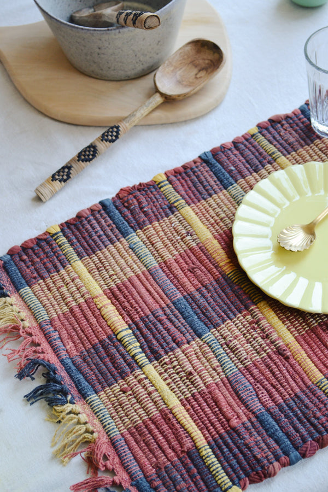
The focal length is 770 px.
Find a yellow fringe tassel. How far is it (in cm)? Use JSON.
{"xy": [70, 431], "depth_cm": 71.8}
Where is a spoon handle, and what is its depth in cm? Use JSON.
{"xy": [94, 150], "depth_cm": 89.0}
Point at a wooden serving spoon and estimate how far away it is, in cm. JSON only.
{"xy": [166, 86], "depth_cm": 92.4}
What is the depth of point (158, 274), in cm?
79.7
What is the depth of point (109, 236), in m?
0.826
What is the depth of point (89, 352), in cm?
75.6
